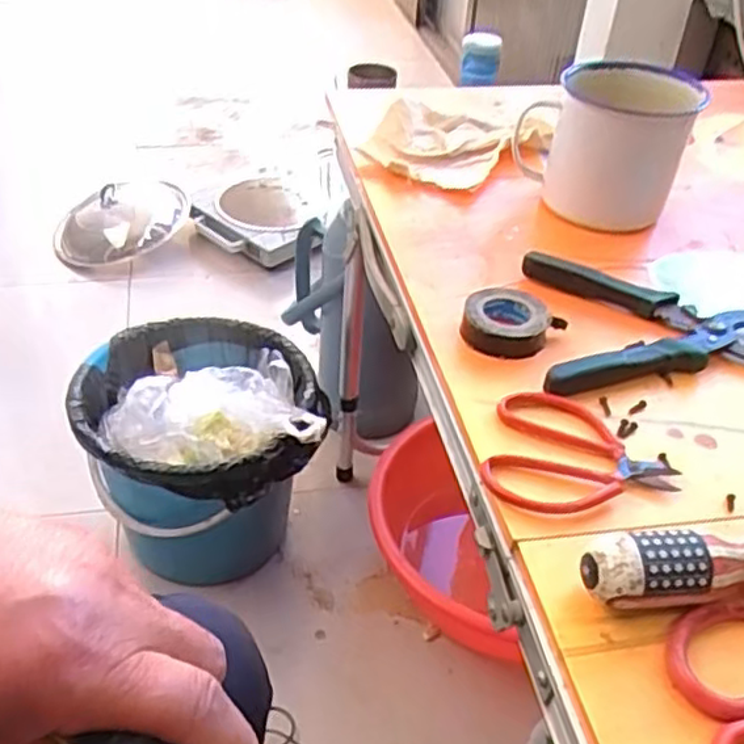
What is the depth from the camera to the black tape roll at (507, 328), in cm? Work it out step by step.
Edge pixels: (460, 323), (567, 323)
True size parallel to the image plane ≈ 6.9 cm
Apparent size = 567 − 460 = 107 px
Focal length ≈ 790 px
Depth = focal length × true size / apparent size = 790 × 6.9 / 107 = 50.9 cm
